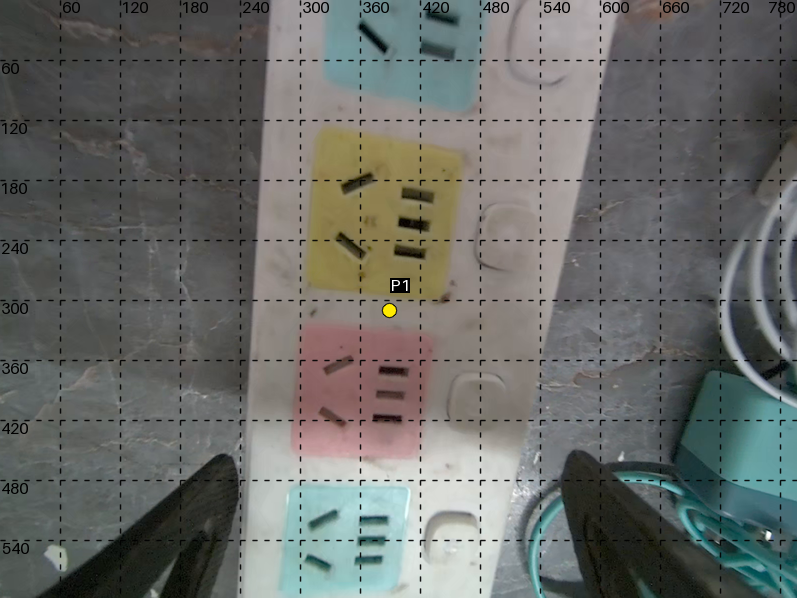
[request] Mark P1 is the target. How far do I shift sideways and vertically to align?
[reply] 0.1 inches to the left and 1.7 inches up, then it's aligned.
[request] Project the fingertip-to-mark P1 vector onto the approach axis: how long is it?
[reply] Around 0.4 inches to go.
